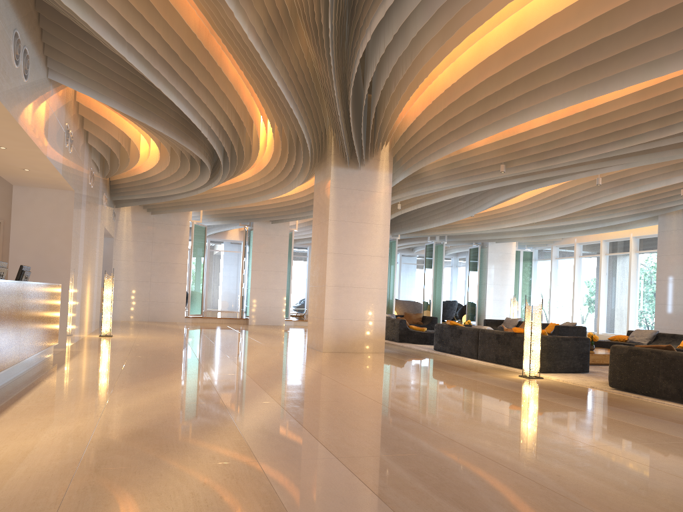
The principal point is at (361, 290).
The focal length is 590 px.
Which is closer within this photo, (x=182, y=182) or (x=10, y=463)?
(x=10, y=463)

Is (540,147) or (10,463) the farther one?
(540,147)

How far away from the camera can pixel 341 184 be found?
443 inches

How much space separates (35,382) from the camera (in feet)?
20.2

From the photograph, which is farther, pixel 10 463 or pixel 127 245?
pixel 127 245

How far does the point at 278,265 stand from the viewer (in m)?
20.5

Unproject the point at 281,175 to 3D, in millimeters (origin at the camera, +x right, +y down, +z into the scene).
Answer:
(-1844, -2648, 13599)

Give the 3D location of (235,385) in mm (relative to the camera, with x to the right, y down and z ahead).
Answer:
(-1411, 1061, 6612)

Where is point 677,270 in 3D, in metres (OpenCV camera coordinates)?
(7.86, -0.49, 14.71)

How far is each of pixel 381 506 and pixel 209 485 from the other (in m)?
0.92

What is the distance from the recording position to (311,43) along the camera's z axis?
6905 mm

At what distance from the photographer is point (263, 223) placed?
20.4 m

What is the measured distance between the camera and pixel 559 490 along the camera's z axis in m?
3.30

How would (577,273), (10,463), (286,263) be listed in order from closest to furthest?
(10,463), (286,263), (577,273)

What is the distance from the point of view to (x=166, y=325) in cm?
1782

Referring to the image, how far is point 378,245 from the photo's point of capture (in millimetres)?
11501

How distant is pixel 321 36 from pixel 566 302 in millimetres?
18652

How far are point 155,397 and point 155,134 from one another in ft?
22.2

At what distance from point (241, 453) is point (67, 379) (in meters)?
3.62

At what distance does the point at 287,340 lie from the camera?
1377 centimetres

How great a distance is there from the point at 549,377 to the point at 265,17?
610 centimetres

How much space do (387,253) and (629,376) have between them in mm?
5402

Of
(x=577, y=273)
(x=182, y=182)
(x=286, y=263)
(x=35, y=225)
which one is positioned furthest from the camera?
(x=577, y=273)
